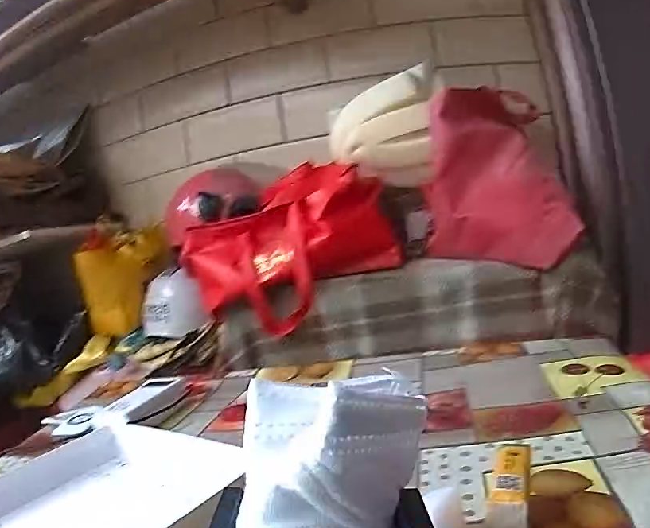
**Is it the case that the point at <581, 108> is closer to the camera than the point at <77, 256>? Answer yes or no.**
Yes.

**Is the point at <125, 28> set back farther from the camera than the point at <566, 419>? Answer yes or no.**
Yes.

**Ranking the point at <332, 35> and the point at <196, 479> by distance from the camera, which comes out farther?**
The point at <332, 35>.

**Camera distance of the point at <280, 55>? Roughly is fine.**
1229 millimetres.

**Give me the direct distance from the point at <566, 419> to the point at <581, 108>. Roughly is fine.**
663 millimetres.

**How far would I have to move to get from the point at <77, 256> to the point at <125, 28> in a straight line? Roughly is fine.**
777 millimetres.

